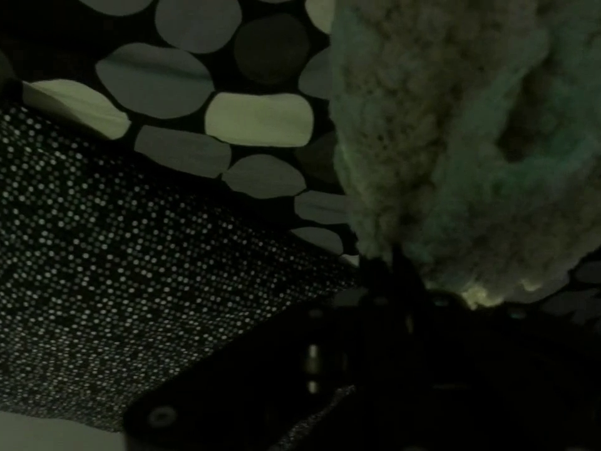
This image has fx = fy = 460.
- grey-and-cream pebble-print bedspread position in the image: (163,81)
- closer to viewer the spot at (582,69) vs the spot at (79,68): spot at (582,69)
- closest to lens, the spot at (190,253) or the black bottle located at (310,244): no black bottle visible
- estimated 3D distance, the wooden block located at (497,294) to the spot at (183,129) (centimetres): not in frame
